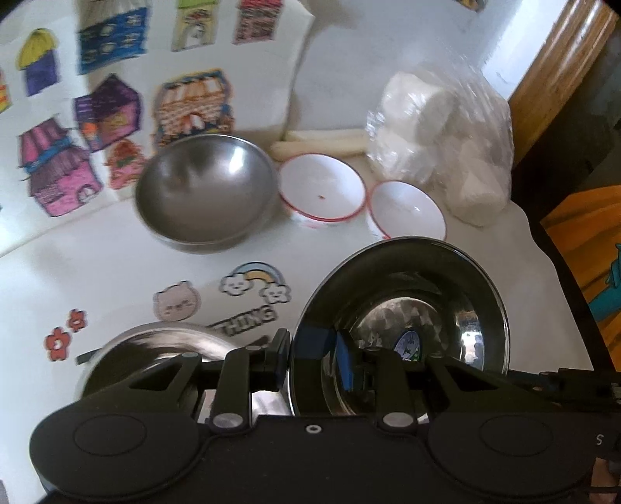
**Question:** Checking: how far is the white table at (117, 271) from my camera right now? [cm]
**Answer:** 21.8 centimetres

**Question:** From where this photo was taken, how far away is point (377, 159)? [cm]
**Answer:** 30.1 centimetres

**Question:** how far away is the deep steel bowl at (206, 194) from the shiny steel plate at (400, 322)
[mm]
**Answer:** 193 millimetres

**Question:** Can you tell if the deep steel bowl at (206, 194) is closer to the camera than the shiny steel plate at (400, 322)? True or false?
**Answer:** false

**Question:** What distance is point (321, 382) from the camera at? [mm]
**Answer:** 140 millimetres

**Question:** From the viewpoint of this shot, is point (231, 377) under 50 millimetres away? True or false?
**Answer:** false

